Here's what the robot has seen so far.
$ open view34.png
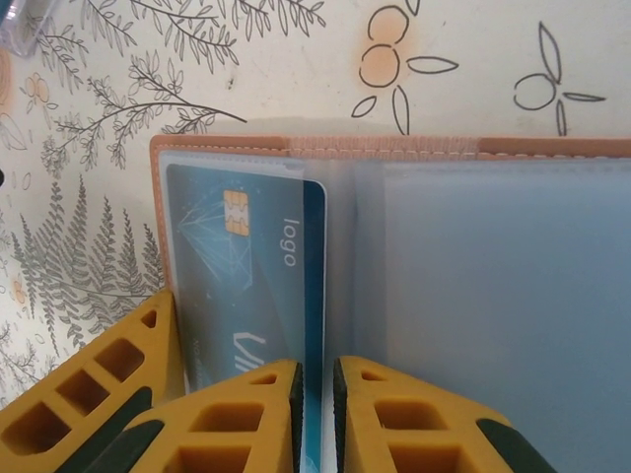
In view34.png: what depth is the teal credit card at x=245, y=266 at roughly 3.9in
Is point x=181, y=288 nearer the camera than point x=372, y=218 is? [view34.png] nope
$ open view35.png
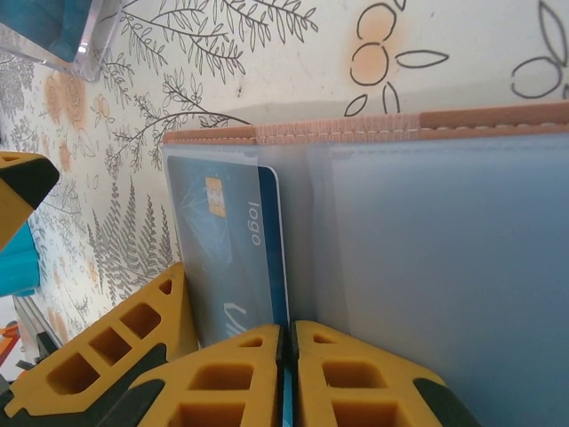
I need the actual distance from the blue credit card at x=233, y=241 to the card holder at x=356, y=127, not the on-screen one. roughly 1.8in
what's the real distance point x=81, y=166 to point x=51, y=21 roughly 3.6in
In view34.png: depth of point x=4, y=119 roughly 7.3in
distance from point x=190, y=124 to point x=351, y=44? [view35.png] roughly 2.8in
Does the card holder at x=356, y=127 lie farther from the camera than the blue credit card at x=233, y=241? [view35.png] nope
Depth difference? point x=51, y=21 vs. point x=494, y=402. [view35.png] roughly 3.4in
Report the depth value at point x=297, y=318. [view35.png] roughly 3.9in
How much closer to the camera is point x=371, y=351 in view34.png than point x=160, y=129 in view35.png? 2.0in
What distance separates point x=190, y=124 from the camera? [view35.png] roughly 5.0in
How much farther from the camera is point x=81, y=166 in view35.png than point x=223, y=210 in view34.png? 4.7in
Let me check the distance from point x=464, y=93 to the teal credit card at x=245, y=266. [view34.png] roughly 2.5in
